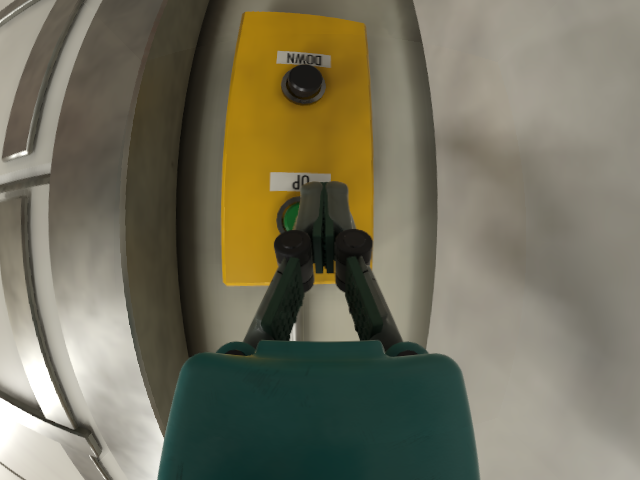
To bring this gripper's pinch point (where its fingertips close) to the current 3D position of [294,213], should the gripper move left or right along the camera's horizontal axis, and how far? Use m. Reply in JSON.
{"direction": "left", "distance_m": 0.020}

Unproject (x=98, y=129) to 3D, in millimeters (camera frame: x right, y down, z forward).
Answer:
(-152, -76, 124)

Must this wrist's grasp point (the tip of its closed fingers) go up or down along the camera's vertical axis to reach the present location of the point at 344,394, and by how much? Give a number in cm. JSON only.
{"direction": "down", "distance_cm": 4.5}

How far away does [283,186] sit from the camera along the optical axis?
191 mm

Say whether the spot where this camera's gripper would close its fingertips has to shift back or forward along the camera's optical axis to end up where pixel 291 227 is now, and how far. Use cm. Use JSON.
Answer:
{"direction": "forward", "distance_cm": 4.2}

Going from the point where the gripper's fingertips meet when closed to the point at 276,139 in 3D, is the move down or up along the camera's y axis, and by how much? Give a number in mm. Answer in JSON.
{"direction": "up", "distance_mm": 63}

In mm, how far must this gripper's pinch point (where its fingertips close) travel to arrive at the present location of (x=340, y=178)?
74

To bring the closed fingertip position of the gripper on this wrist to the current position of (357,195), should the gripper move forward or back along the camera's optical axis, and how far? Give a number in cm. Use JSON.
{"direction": "forward", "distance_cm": 6.7}

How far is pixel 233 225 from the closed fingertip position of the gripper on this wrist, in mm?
84

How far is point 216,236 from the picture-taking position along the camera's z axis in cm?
25.1

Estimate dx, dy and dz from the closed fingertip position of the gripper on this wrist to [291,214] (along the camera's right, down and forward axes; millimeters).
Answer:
(-22, -4, 42)

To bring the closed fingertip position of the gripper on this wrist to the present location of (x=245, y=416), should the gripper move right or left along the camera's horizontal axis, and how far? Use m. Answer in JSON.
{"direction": "left", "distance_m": 0.018}

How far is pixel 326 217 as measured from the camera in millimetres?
114

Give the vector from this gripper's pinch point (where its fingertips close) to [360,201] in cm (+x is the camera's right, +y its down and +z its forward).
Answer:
(2.9, -1.7, 6.8)

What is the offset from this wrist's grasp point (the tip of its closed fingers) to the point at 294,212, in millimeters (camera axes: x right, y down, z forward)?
(-20, -6, 42)

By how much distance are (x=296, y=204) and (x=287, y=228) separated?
0.018 metres

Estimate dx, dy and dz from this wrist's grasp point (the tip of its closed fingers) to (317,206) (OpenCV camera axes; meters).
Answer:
(-0.004, -0.002, -0.016)

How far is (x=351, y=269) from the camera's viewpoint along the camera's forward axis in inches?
3.61
